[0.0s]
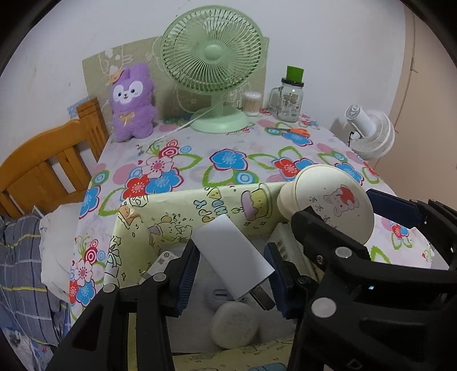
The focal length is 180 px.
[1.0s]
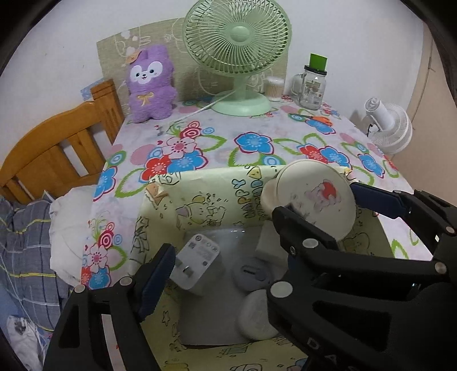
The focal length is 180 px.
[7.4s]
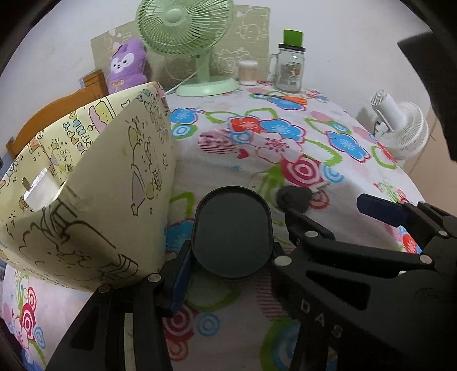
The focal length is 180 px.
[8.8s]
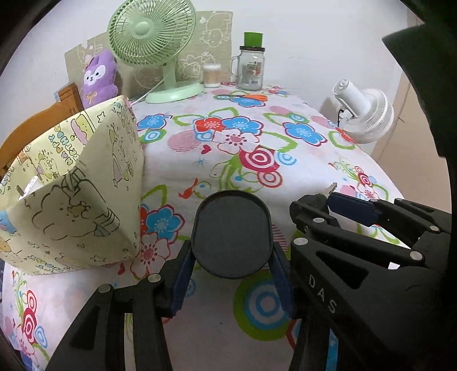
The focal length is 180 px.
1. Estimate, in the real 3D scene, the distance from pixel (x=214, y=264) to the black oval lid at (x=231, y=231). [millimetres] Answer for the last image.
27
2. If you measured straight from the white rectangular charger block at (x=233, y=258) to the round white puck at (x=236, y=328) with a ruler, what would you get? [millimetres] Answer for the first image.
102
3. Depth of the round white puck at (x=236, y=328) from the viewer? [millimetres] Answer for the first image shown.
134
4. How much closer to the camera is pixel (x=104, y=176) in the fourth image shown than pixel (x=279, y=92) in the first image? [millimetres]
378
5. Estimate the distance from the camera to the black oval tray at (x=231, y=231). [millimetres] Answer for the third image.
119
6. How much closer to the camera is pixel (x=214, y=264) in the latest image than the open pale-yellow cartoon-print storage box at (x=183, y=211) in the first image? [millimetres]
58
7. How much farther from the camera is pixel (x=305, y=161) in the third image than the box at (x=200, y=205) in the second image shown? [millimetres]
31
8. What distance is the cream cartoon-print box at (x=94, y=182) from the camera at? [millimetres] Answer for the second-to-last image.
51
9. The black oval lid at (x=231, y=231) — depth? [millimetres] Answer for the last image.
121
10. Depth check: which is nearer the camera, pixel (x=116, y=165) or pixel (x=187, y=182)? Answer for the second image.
pixel (x=187, y=182)
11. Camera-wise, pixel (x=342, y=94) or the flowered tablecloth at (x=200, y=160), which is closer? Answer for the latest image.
flowered tablecloth at (x=200, y=160)
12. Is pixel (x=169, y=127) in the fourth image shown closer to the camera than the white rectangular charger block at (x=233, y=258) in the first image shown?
No.
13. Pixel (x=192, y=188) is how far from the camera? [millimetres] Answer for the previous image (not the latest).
169
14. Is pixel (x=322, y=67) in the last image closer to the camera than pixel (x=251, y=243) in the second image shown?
No.
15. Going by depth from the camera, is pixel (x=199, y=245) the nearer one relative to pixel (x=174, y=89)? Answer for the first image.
Yes.
